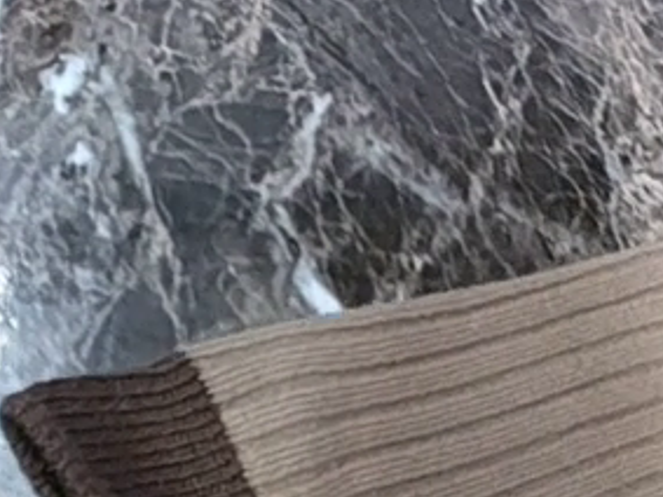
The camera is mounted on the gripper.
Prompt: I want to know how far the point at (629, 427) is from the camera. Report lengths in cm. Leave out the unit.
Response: 12.4

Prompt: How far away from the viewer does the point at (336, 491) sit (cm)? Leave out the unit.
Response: 11.1

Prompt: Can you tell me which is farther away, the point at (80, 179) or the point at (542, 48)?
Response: point at (542, 48)

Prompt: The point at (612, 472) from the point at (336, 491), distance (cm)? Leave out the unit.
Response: 4.6

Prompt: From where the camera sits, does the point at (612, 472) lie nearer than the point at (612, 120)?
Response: yes

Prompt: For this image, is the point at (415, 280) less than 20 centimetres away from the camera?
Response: yes

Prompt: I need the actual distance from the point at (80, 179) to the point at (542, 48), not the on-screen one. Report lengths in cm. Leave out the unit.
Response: 9.5

